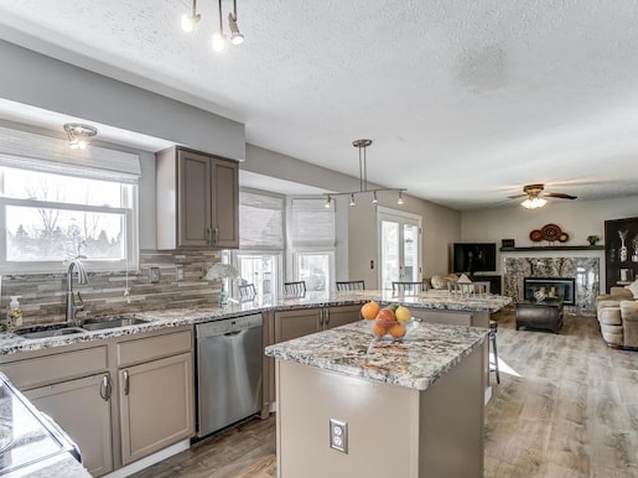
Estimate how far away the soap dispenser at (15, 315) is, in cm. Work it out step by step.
Opposite edges: (14, 295), (14, 330)
Real size ≈ 20.5 cm
Apparent size = 330 - 295 = 35 px
Focal length ≈ 390 px
Depth = focal length · real size / apparent size = 390 · 20.5 / 35 = 228.4 cm
